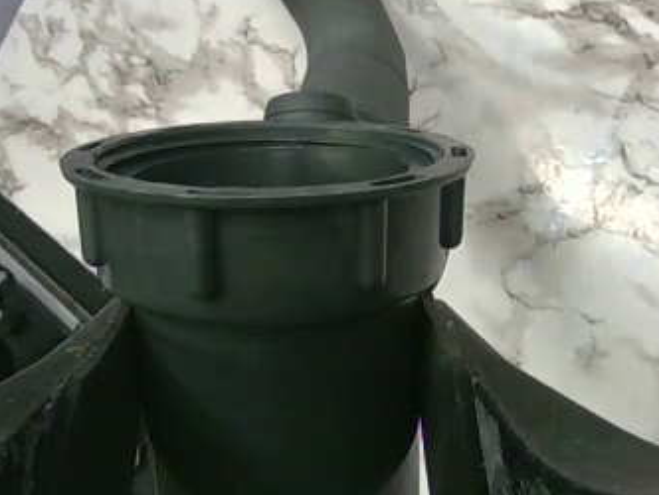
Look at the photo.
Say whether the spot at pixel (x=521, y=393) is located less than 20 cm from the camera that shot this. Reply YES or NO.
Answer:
YES
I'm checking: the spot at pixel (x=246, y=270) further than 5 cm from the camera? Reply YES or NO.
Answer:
YES
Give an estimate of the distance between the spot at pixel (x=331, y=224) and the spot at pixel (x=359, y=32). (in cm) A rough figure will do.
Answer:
32 cm or so.
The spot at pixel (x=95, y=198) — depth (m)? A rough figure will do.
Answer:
The depth is 0.12 m.
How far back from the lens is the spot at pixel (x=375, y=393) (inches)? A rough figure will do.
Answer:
Its depth is about 5 in.
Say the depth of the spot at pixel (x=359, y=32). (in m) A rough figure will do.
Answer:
Approximately 0.41 m.
